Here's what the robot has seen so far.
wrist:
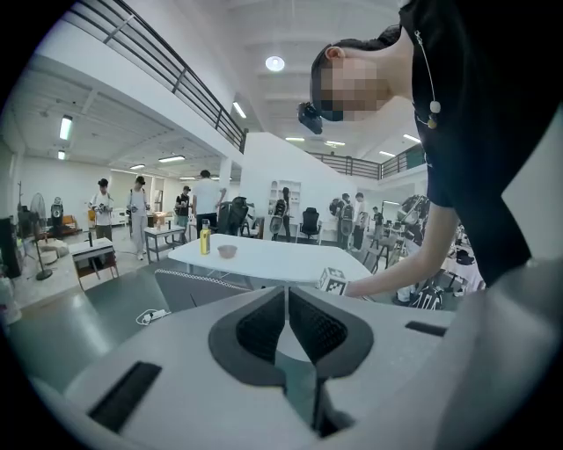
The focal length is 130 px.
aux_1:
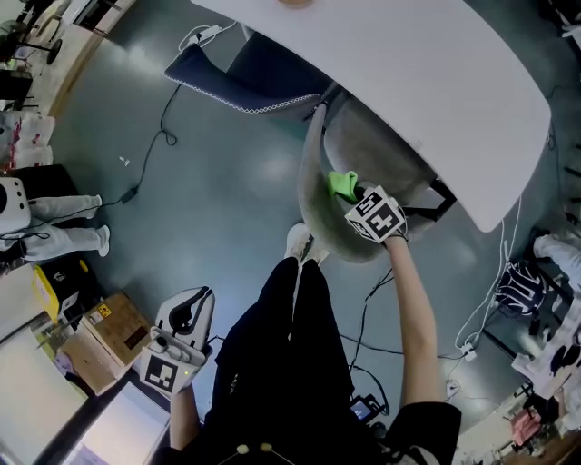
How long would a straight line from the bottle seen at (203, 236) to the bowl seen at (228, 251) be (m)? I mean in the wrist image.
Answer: 0.16 m.
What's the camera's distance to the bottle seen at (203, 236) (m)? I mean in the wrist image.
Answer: 0.68 m.
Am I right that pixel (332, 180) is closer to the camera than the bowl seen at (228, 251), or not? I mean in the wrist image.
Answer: Nope.
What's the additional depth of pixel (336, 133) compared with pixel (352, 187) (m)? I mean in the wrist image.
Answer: 1.86 m.
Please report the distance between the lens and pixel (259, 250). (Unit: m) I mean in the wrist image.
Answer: 0.92 m.
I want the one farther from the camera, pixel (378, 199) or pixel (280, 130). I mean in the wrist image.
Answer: Pixel (280, 130).
